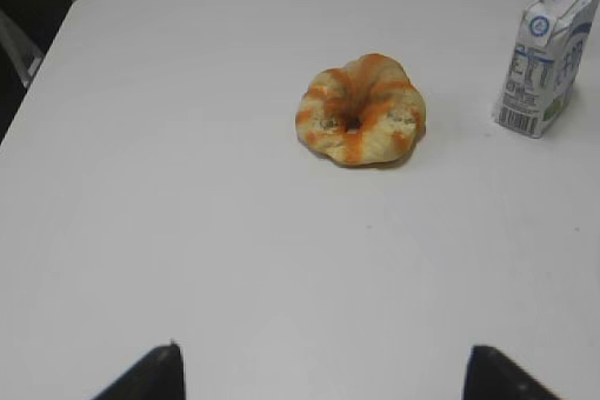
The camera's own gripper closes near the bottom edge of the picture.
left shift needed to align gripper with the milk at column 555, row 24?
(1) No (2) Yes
1
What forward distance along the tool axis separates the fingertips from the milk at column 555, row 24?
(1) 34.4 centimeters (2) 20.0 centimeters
1
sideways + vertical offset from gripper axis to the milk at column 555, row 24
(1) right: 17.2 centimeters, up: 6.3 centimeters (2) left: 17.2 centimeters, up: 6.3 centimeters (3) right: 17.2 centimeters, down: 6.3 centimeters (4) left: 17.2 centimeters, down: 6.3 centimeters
1
